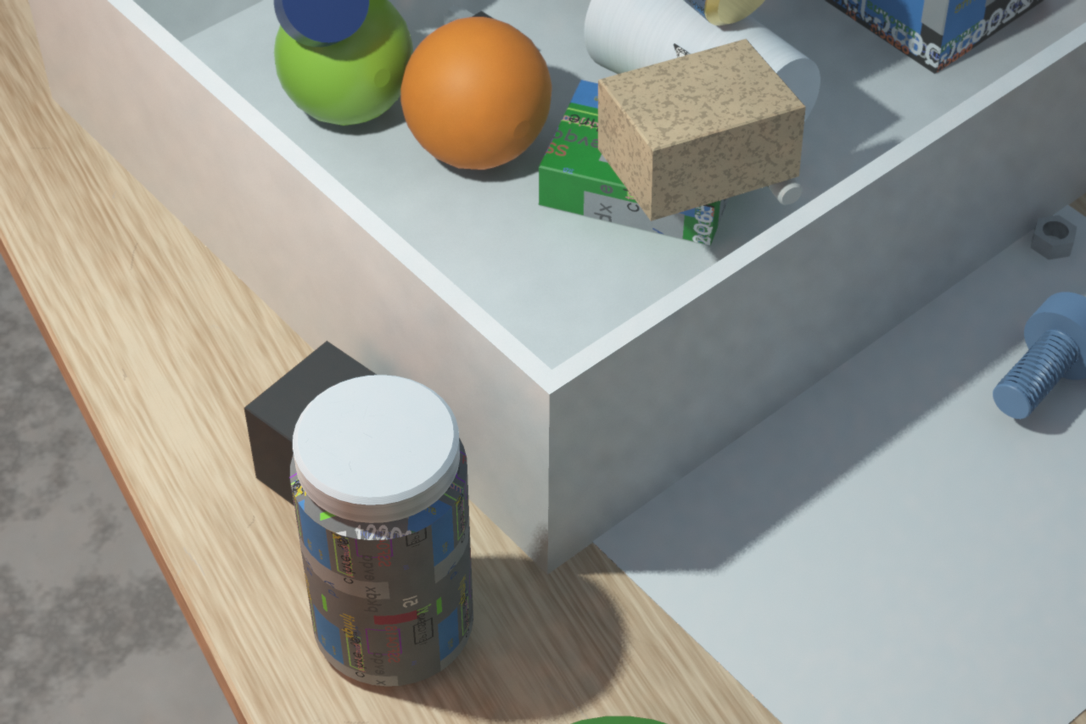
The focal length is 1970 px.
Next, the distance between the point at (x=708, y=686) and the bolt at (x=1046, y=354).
Around 0.224m
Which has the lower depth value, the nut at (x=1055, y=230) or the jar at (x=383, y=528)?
The jar
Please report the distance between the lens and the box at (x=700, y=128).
Around 0.848m
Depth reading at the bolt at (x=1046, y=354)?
Around 0.886m
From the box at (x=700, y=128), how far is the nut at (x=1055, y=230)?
Around 0.225m
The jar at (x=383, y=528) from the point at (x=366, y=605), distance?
Around 0.047m
